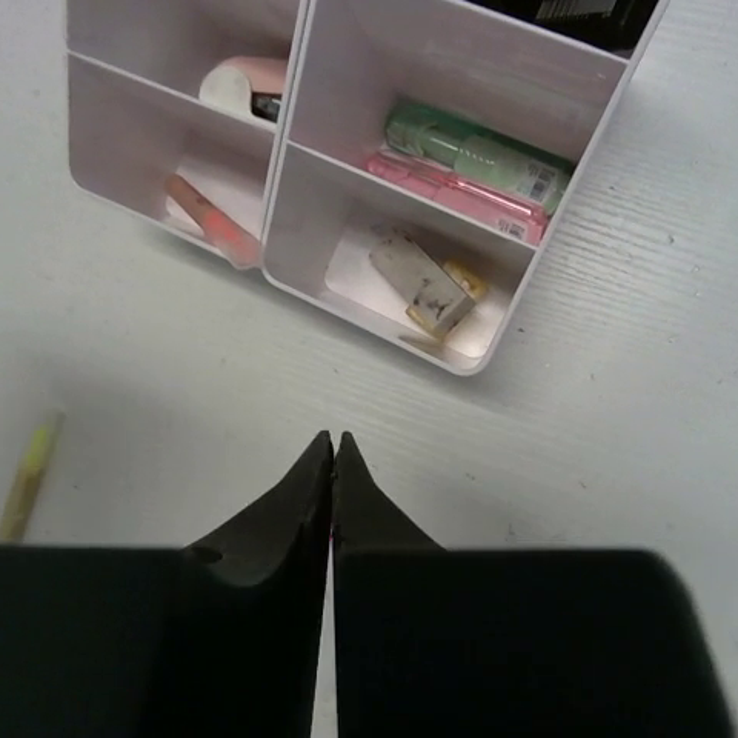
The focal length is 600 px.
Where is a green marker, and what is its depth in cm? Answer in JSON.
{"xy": [475, 149], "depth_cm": 26.2}
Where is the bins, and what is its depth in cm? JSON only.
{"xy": [302, 93], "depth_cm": 19.9}
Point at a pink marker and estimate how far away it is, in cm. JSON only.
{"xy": [460, 185], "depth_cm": 25.8}
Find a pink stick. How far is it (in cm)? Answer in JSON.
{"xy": [209, 211], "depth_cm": 24.4}
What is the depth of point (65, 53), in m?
0.225
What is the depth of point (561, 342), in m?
0.274
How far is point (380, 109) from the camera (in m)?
0.264
